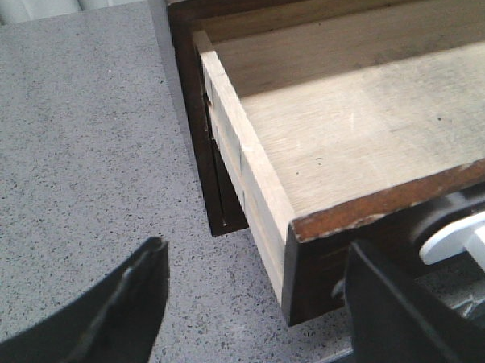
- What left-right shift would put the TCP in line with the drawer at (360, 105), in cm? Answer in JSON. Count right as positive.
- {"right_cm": 7}
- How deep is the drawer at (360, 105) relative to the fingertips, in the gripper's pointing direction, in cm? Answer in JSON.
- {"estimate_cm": 17}
